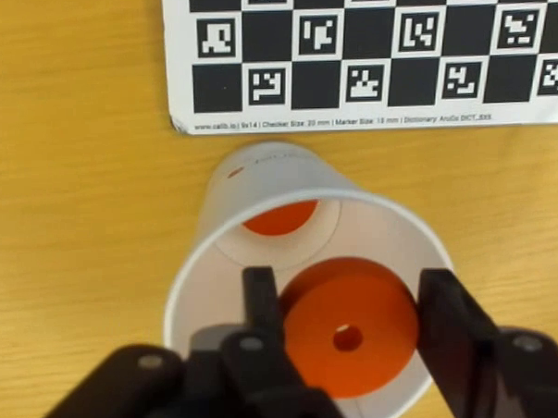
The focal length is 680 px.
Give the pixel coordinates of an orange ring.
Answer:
(349, 365)

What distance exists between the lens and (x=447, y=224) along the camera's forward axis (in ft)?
1.045

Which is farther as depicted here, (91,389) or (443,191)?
(443,191)

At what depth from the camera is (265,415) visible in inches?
3.82

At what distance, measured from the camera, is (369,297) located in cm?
16.4

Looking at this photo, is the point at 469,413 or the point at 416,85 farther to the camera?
the point at 416,85

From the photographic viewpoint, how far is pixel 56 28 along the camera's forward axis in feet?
0.874

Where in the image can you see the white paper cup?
(219, 290)

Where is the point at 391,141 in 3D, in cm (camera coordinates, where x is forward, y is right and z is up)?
(30.0, 4.8, 2.9)

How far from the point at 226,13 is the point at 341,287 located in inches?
5.64

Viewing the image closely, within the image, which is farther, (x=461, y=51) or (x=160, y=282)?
(x=160, y=282)

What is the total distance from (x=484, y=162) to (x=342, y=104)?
0.237ft

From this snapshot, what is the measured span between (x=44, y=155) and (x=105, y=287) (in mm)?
68

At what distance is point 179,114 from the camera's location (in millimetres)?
278

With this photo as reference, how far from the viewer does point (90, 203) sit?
0.967 feet

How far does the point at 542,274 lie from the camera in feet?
1.096

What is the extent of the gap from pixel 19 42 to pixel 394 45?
5.91 inches

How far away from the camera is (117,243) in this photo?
30.3 centimetres

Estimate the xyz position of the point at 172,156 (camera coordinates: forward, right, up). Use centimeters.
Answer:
(29.2, -4.6, 2.3)
